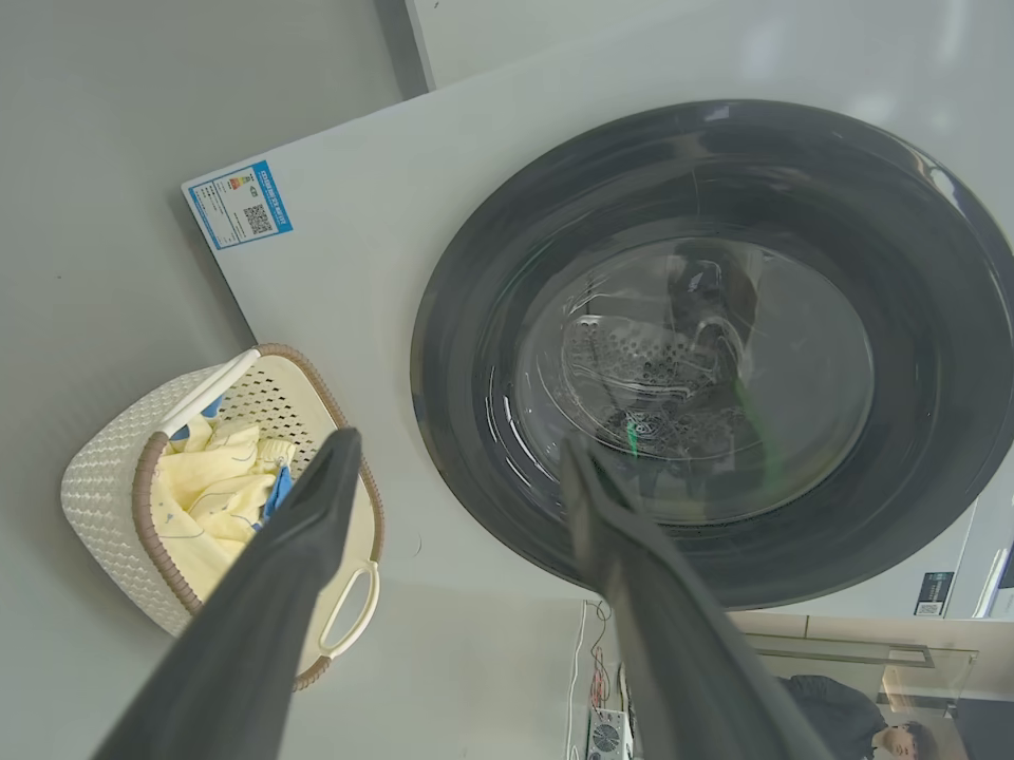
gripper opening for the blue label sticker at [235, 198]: 6.4 centimeters.
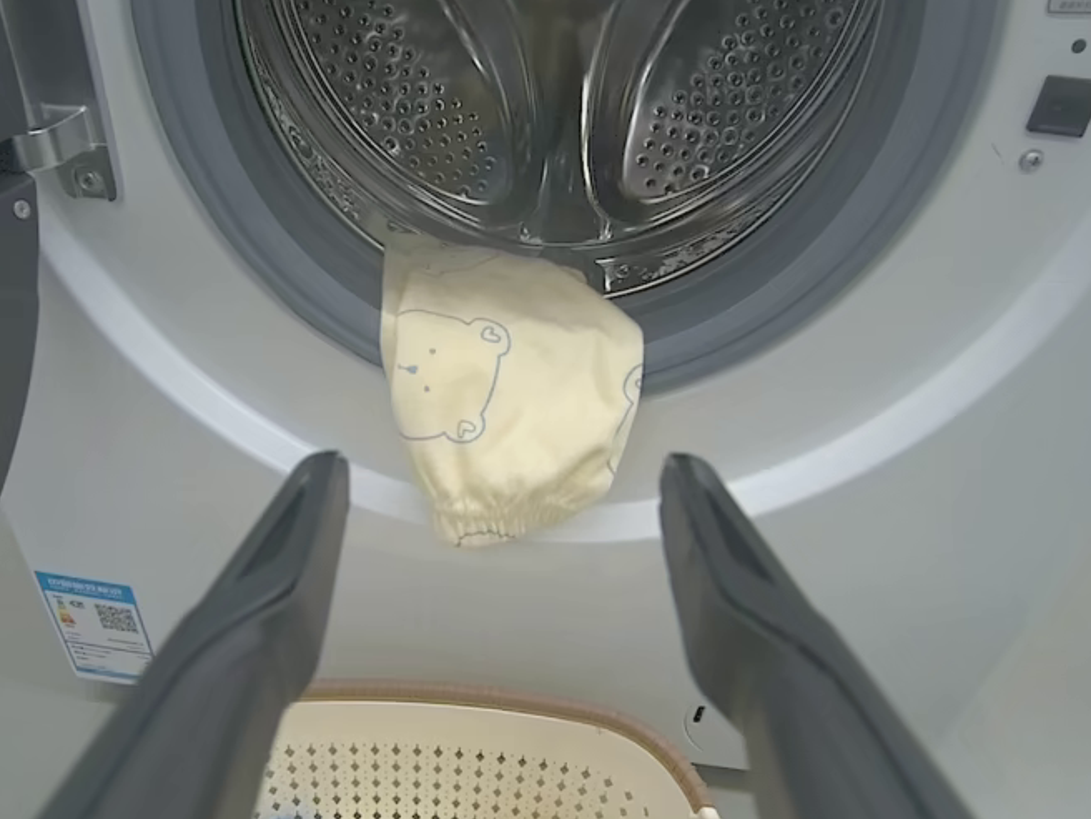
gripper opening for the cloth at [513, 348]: 11.5 centimeters.
